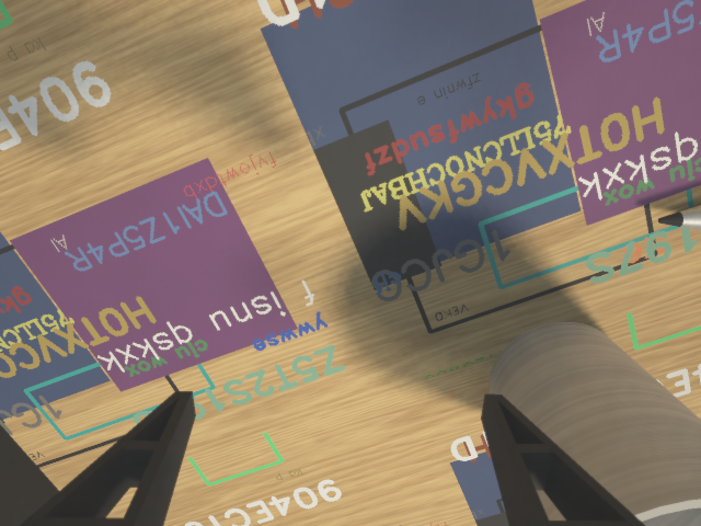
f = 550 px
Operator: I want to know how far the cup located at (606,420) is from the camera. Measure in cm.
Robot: 16.2 cm
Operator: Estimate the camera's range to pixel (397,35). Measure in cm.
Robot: 17.4 cm
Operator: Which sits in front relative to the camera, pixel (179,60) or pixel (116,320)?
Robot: pixel (179,60)
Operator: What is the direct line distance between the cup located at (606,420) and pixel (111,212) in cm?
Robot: 17.7 cm
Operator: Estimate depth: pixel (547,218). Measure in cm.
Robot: 20.2 cm
